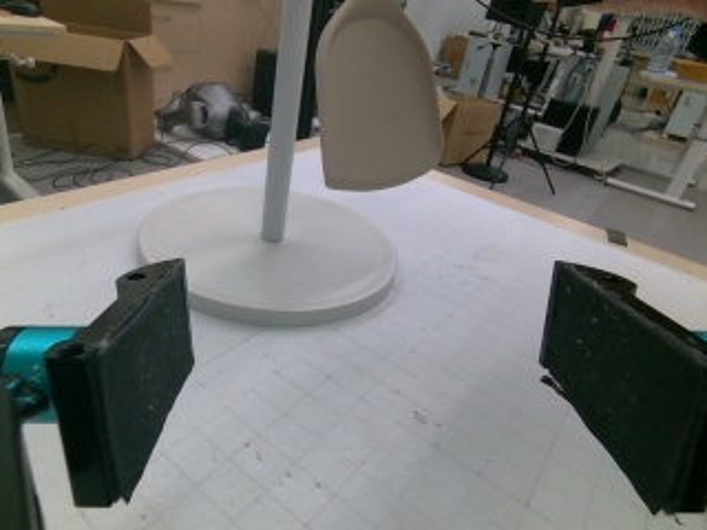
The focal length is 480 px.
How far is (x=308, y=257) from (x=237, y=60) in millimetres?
3037

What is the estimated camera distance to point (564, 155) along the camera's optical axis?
328.2cm

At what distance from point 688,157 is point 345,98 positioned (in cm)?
369.9

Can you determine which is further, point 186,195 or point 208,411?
point 186,195

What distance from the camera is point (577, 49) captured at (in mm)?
3518

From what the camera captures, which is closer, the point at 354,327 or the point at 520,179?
the point at 354,327

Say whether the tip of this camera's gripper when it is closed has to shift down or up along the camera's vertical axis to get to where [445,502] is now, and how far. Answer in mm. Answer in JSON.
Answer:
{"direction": "down", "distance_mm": 103}

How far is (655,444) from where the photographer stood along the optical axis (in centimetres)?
7.0

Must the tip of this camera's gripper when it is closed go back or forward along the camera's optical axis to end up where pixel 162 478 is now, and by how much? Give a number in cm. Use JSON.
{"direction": "forward", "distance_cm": 9.2}

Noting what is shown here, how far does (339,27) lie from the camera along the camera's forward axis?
0.233 meters

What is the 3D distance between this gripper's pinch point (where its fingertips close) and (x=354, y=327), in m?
0.216

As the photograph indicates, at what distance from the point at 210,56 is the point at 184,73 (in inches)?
9.10

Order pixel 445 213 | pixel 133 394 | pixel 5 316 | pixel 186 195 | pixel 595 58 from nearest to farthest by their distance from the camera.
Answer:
pixel 133 394 < pixel 5 316 < pixel 186 195 < pixel 445 213 < pixel 595 58

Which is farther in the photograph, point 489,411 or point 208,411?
point 489,411

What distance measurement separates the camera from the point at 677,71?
118.71 inches

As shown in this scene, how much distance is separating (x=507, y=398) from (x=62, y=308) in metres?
0.280

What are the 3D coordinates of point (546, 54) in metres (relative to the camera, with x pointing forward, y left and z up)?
(3.469, -1.357, 1.491)

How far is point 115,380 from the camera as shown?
68 mm

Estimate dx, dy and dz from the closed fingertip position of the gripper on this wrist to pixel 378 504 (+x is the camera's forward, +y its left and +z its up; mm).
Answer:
(103, -10, -101)

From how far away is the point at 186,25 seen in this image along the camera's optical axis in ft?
8.492

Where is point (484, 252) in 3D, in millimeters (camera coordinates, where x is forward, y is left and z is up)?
(468, -124, 12)

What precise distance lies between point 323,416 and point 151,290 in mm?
190

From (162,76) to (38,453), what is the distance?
2.775 meters

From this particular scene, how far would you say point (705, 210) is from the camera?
3.072 meters

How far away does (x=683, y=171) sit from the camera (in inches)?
126.56

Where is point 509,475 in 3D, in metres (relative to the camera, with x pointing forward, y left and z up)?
(0.245, -0.077, -0.106)

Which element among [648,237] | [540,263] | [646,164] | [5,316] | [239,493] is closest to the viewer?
[239,493]
